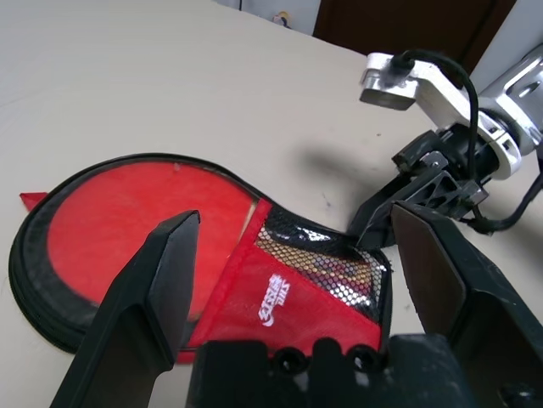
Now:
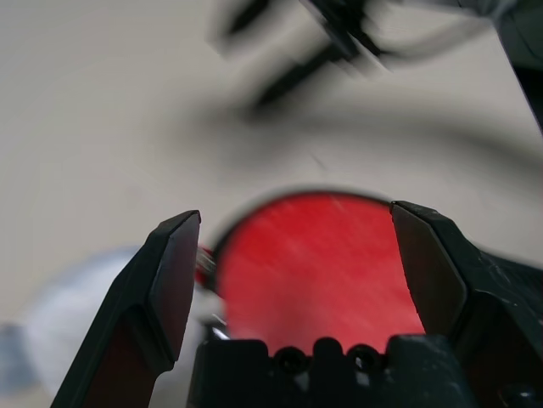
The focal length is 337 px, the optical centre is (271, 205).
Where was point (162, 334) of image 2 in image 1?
on the gripper
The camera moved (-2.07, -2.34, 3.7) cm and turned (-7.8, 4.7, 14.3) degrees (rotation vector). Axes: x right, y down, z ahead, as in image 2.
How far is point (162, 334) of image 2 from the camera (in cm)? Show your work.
In image 1: it moves with the camera, so can't triangulate
Depth by eye ≈ 8.3 cm
